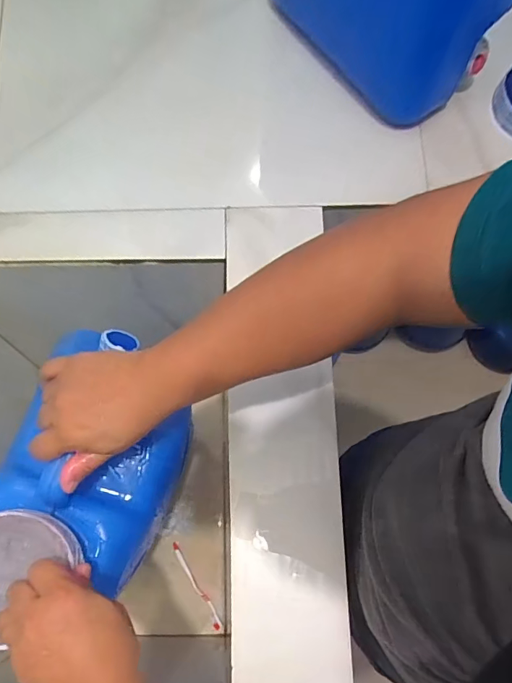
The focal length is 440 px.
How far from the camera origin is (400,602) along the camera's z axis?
323 mm

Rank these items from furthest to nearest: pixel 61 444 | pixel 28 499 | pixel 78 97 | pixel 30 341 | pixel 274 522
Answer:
1. pixel 78 97
2. pixel 30 341
3. pixel 274 522
4. pixel 28 499
5. pixel 61 444

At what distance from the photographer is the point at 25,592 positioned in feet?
1.013

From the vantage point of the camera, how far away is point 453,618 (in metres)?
0.280

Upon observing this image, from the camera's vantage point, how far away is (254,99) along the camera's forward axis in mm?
776

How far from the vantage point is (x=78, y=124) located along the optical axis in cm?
87.6

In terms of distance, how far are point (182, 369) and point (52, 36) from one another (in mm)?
719

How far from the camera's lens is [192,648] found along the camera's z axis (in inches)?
27.95

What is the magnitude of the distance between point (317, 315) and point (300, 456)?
0.740 feet

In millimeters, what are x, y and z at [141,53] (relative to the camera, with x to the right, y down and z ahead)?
(-185, -427, 818)

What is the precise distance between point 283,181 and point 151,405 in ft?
1.902

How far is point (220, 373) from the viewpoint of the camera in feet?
1.219

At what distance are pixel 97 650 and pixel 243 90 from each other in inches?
31.64

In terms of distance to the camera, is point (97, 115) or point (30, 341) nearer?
point (30, 341)

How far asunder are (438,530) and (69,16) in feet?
3.073

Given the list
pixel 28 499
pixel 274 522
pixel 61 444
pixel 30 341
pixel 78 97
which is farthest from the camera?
pixel 78 97

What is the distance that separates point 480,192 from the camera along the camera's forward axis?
11.81 inches

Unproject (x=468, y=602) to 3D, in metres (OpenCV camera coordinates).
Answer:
(0.147, 0.184, 0.274)

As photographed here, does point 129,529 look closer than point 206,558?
Yes

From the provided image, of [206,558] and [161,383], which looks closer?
[161,383]

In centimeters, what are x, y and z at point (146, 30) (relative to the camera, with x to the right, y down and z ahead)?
(-17.2, -44.8, 80.1)

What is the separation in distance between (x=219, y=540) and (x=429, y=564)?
0.629 meters

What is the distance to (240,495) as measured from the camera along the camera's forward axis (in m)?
0.486
